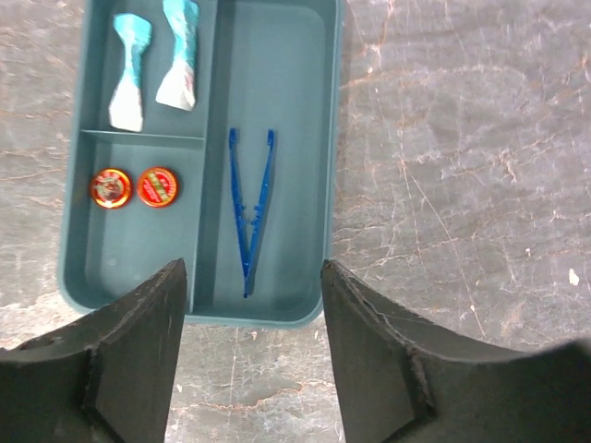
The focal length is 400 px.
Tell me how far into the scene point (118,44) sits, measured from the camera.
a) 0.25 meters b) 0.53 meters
a) 0.25 meters
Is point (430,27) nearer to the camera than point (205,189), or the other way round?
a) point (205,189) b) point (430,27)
a) point (205,189)
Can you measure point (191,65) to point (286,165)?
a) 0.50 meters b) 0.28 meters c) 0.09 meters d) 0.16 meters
c) 0.09 meters
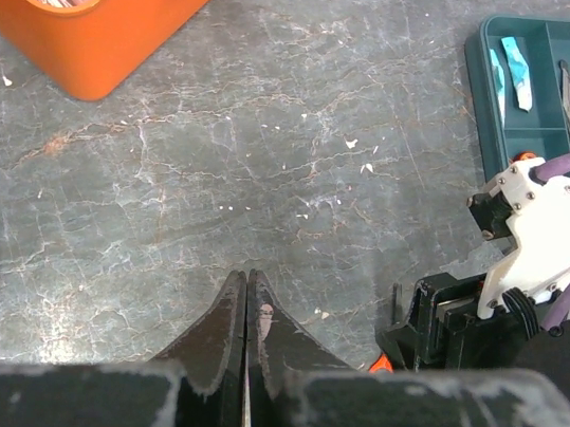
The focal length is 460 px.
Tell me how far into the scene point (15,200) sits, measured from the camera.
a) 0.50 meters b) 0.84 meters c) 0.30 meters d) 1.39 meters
c) 0.30 meters
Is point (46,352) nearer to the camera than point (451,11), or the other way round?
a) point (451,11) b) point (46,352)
b) point (46,352)
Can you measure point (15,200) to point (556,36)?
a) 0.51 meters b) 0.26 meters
a) 0.51 meters
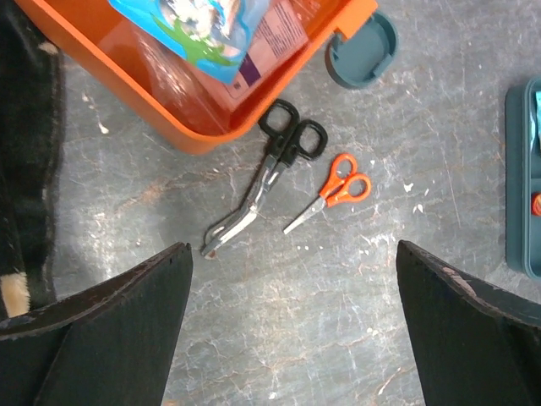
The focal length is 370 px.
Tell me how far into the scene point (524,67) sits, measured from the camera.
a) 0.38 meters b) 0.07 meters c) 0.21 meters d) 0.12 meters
a) 0.38 meters
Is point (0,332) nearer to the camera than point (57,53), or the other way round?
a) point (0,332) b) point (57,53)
a) point (0,332)
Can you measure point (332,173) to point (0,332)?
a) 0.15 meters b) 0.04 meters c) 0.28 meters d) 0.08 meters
c) 0.28 meters
